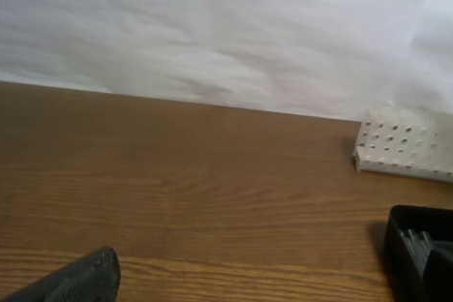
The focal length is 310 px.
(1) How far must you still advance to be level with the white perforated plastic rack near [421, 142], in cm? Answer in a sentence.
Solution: Moving straight along its axis, the tool tip reaches the level of the white perforated plastic rack near [421, 142] after 35.6 centimeters.
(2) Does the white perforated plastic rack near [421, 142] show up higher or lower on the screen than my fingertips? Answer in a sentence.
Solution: In the frame, the white perforated plastic rack near [421, 142] appears higher than the fingertips.
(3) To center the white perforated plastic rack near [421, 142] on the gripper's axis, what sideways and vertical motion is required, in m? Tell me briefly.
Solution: Shift 0.215 meters to the right and 0.119 meters down.
